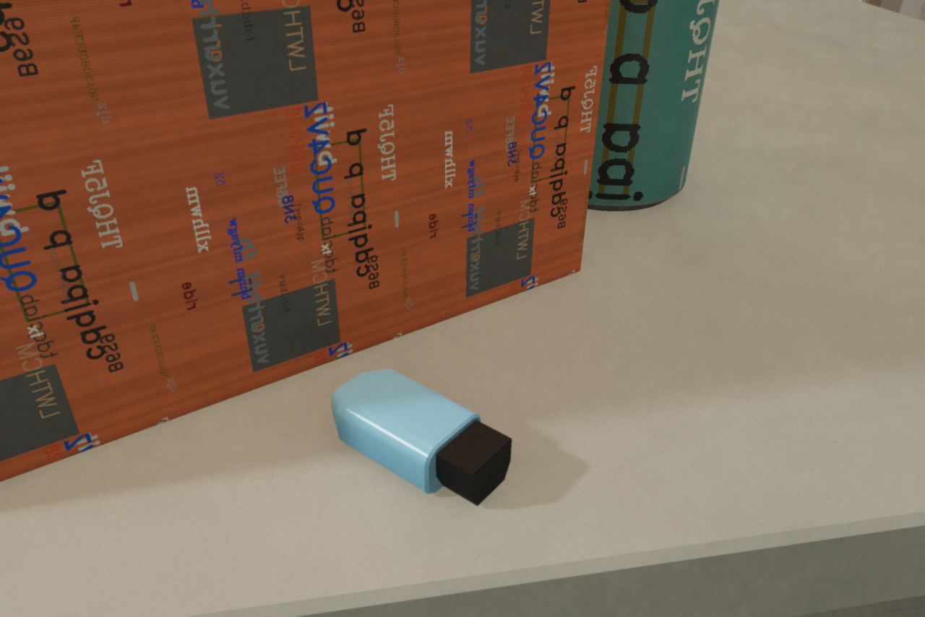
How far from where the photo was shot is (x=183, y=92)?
0.492ft

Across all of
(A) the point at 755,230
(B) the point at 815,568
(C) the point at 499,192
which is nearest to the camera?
(B) the point at 815,568

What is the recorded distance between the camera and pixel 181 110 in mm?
151

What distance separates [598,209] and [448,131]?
112mm

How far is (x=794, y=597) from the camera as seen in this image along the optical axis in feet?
0.551

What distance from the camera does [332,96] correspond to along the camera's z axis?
169mm

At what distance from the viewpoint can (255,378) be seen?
19.2cm

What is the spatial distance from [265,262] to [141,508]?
61 millimetres

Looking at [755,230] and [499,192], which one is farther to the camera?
[755,230]

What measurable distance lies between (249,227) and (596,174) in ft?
0.485

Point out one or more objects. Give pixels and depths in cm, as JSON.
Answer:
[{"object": "plug", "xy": [420, 435], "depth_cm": 16.1}]

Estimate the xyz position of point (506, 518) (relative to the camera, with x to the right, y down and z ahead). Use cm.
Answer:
(0.9, 4.5, 15.9)

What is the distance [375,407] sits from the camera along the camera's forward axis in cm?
16.8

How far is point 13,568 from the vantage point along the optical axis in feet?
0.482

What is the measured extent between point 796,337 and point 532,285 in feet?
0.259

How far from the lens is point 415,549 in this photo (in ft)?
0.499

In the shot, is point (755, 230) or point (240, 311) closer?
point (240, 311)

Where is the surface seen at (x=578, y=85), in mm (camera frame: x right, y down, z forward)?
(33, -63, 210)
